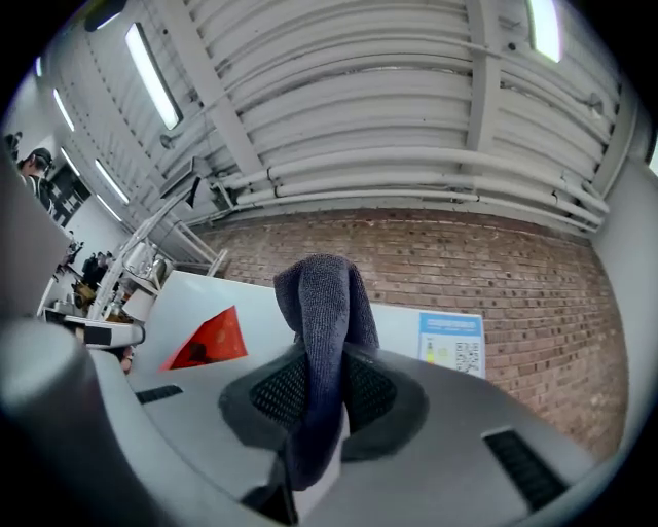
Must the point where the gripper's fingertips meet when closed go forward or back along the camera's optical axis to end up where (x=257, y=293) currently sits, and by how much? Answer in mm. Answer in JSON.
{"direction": "forward", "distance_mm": 63}

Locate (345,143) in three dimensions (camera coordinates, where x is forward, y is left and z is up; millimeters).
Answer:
(1092, -151, 1019)

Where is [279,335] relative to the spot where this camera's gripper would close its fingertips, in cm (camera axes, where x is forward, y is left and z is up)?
(3.3, 4.0, -1.3)

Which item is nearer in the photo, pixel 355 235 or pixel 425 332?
pixel 425 332

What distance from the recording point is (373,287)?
0.80m

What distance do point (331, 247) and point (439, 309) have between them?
2.365ft

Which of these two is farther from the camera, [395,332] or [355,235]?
[355,235]

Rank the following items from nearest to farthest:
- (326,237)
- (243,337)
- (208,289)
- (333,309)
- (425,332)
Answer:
1. (333,309)
2. (425,332)
3. (243,337)
4. (208,289)
5. (326,237)

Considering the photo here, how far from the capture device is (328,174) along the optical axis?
51.53 inches

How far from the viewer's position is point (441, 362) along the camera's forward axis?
0.10 meters

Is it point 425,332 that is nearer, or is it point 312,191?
point 425,332

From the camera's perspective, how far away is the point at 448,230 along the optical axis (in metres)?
0.88

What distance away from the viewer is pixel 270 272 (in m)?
1.04

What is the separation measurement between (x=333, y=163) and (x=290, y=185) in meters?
0.41

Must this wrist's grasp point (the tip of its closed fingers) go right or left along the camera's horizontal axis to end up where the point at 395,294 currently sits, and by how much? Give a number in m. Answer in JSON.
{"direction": "right", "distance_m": 0.348}

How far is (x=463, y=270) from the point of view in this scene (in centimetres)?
71.1

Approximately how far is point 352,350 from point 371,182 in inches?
43.03

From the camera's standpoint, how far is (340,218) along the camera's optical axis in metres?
1.18

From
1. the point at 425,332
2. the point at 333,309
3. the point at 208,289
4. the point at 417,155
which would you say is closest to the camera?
the point at 333,309

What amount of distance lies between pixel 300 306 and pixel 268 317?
71mm

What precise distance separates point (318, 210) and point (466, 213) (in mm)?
1205

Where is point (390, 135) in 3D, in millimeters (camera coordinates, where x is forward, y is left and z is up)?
(951, -484, 1018)

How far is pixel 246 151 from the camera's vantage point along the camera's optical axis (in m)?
1.17

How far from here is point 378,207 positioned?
1157mm

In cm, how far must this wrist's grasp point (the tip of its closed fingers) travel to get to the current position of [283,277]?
5.2

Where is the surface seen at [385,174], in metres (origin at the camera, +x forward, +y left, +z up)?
(0.905, -0.376, 0.606)

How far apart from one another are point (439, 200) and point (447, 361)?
1355 mm
